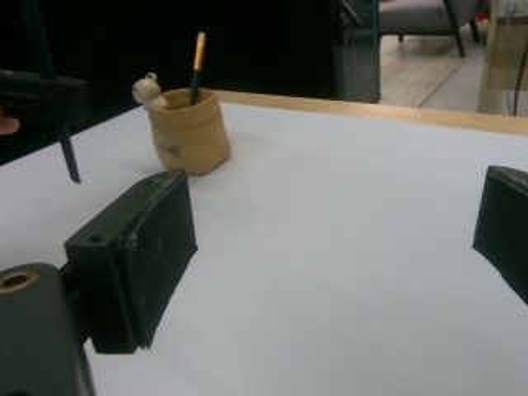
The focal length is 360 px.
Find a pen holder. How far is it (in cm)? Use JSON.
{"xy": [190, 136], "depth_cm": 37.0}
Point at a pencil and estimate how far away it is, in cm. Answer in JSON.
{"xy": [195, 80], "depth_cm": 39.9}
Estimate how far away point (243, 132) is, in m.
0.481
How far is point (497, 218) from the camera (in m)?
0.095
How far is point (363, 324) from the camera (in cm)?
21.7
